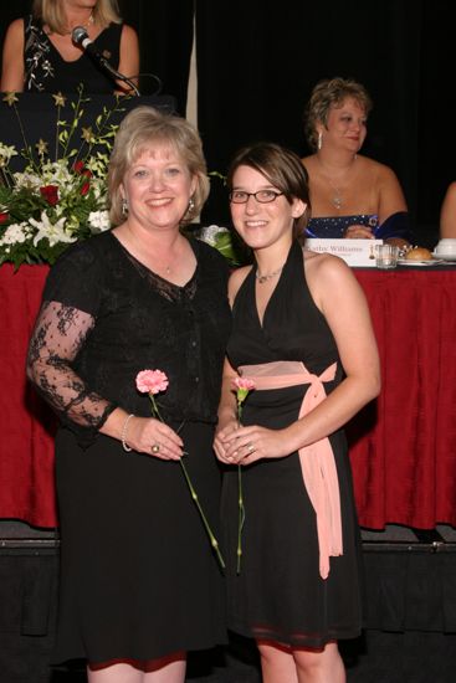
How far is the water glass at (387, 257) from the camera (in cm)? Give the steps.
Edge pixels: (387, 243), (387, 269)
True size across the line of sight ~ 8.7 cm
Size in pixels = 269 - 243 = 26 px
Focal length ~ 1090 px
Depth = focal length * true size / size in pixels = 1090 * 8.7 / 26 = 364.7 cm
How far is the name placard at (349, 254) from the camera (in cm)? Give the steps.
Edge pixels: (305, 243), (381, 245)
True size across the line of sight ~ 26.4 cm
Size in pixels = sqrt((381 - 305)**2 + (245 - 243)**2) = 76 px
Depth = focal length * true size / size in pixels = 1090 * 26.4 / 76 = 378.6 cm
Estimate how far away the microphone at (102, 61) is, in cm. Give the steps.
Edge pixels: (74, 28), (137, 95)
True size across the line of sight ~ 30.0 cm
Size in pixels = sqrt((137 - 74)**2 + (95 - 28)**2) = 92 px
Depth = focal length * true size / size in pixels = 1090 * 30.0 / 92 = 355.4 cm
